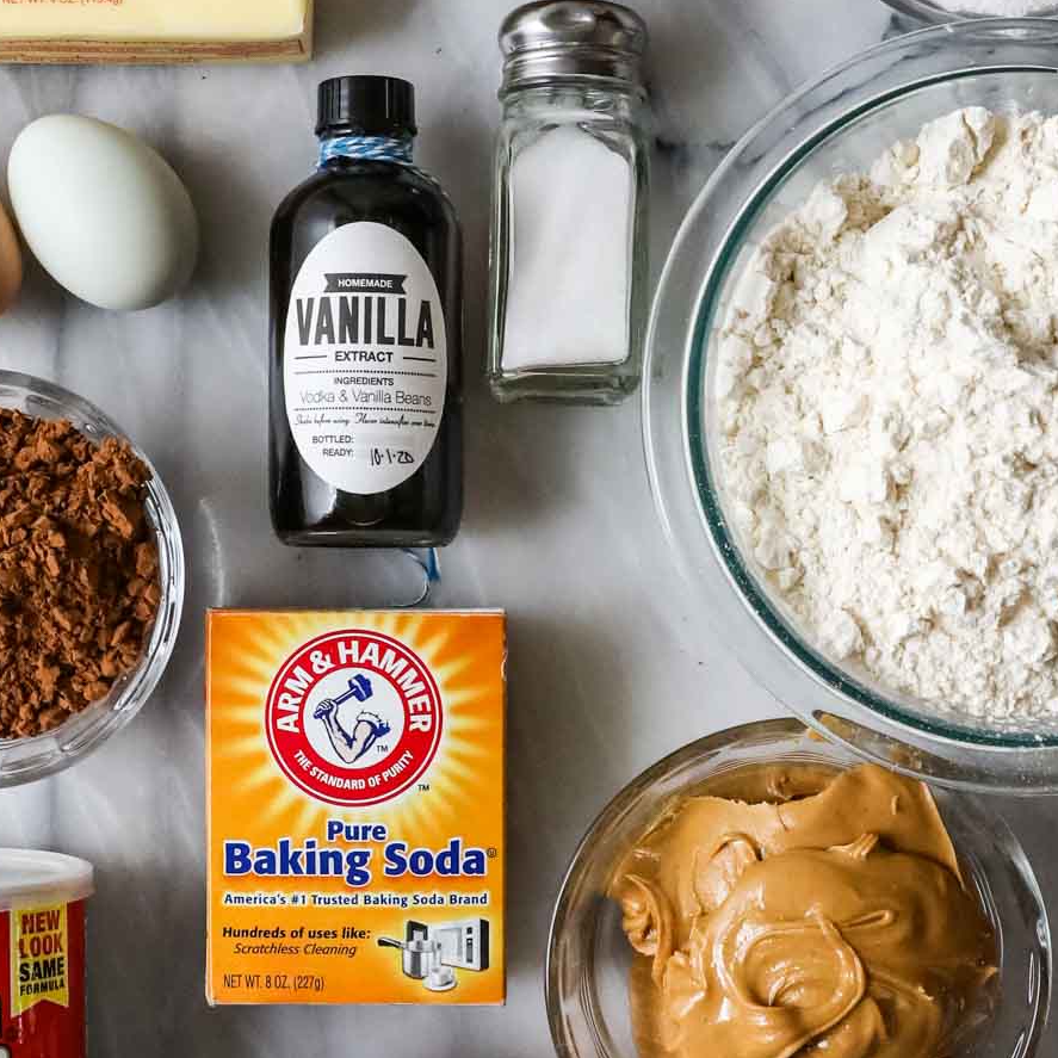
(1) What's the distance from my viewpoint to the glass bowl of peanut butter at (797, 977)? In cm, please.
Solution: The glass bowl of peanut butter at (797, 977) sits about 52.3 centimeters away.
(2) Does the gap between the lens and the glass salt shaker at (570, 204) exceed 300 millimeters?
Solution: yes
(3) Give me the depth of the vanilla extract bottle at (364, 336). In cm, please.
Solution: Estimated at 53.6 centimeters.
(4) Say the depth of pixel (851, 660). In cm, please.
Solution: Pixel (851, 660) sits about 50.1 centimeters away.
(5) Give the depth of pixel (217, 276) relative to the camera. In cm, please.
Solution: Looks like 58.4 centimeters.
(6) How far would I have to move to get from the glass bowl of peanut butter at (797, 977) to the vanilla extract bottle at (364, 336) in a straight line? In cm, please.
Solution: Roughly 18.6 centimeters in a straight line.
